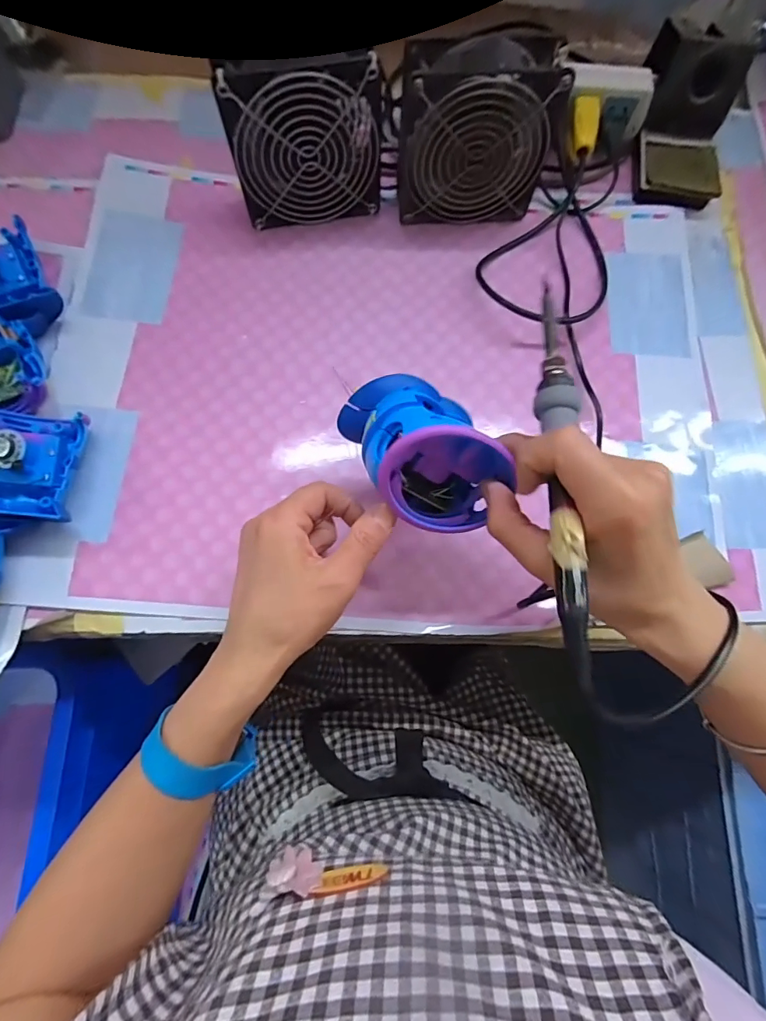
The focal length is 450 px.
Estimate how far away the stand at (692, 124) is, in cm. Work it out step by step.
Edge pixels: (713, 22), (668, 206)
Actual size: about 17.5 cm
Size in pixels = sqrt((713 - 668)^2 + (206 - 22)^2) = 189 px
Depth = focal length * actual size / size in pixels = 450 * 17.5 / 189 = 41.7 cm
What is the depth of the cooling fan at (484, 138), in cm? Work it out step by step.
Edge pixels: (488, 31), (488, 222)
Actual size: about 15.5 cm
Size in pixels = 222 - 31 = 191 px
Depth = focal length * actual size / size in pixels = 450 * 15.5 / 191 = 36.5 cm
